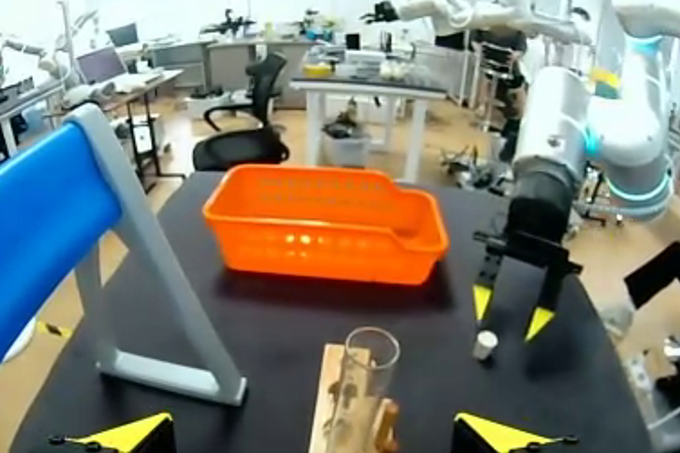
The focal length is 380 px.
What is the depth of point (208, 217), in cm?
43.6
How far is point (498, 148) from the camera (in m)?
2.15
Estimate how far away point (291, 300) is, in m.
0.46
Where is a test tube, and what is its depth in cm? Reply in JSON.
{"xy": [370, 360], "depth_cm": 15.0}
